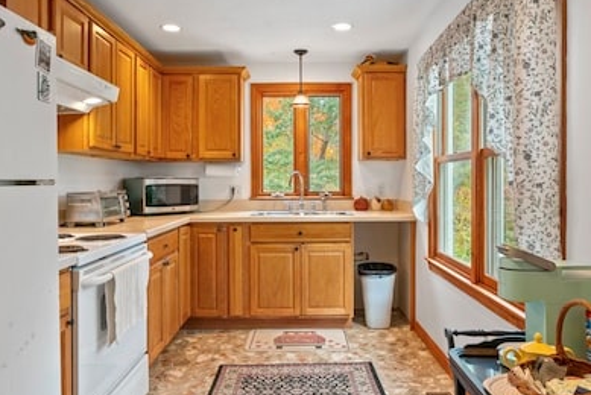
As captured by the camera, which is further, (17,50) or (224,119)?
(224,119)

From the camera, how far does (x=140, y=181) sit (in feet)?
12.2

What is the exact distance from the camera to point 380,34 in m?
3.46

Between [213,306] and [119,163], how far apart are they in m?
1.44

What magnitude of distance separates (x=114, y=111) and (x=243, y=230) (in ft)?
4.37

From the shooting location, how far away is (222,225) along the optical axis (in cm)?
365

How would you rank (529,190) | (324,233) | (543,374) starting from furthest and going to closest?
(324,233)
(529,190)
(543,374)

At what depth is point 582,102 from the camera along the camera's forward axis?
4.75ft

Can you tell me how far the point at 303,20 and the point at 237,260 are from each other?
1906 mm

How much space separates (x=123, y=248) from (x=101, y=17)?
145 centimetres

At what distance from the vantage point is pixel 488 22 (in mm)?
1913

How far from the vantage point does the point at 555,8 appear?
1540 millimetres

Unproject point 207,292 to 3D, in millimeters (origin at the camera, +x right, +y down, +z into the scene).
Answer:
(-710, 760, 3646)

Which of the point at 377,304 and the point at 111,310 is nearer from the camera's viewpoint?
the point at 111,310

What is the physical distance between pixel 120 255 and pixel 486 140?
6.08 ft

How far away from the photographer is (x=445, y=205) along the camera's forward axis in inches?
122

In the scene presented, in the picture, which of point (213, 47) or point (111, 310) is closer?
point (111, 310)

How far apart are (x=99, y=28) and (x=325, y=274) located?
7.85ft

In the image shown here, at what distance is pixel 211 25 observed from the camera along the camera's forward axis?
3.25m

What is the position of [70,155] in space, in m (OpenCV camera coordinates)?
(-1.48, -0.28, 2.96)

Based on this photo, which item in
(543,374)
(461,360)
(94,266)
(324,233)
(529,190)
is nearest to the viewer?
(543,374)

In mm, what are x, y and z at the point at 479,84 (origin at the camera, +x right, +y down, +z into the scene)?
(835, -516, 2010)

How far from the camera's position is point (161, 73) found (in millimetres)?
3912
